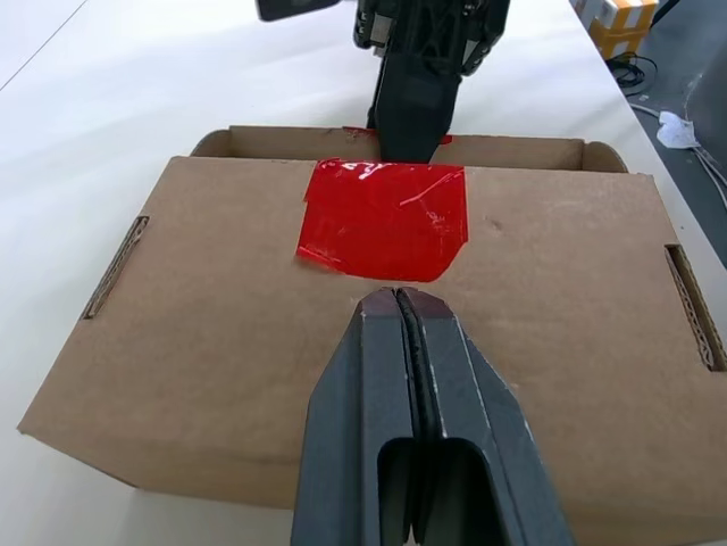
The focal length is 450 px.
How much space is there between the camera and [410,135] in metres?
0.17

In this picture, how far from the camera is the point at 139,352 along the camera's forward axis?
0.336ft

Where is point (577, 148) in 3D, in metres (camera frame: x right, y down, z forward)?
(0.086, -0.051, 0.180)

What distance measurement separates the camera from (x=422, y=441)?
0.191ft

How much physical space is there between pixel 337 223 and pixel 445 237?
2.9 cm

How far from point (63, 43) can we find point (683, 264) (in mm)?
407

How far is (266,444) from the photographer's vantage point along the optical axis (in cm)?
8.8

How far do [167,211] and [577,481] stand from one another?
0.12m

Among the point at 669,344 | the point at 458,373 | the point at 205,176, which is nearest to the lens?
the point at 458,373

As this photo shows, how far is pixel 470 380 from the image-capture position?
0.06 m

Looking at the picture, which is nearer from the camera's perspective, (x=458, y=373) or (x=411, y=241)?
(x=458, y=373)

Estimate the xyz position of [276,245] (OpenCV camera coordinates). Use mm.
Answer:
(-23, -8, 118)

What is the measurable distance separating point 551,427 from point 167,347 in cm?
8.3

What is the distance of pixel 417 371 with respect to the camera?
66mm

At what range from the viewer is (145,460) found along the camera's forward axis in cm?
9.9

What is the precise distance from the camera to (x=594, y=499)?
0.263 ft

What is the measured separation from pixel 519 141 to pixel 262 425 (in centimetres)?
14.7

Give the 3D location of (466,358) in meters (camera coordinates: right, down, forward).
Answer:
(0.015, 0.013, 0.067)

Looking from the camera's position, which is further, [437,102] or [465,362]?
[437,102]

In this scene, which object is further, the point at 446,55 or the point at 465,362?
the point at 446,55

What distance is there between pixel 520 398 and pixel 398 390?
0.131 feet

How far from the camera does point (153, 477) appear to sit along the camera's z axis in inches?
4.42

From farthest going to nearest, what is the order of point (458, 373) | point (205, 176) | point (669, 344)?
point (205, 176)
point (669, 344)
point (458, 373)
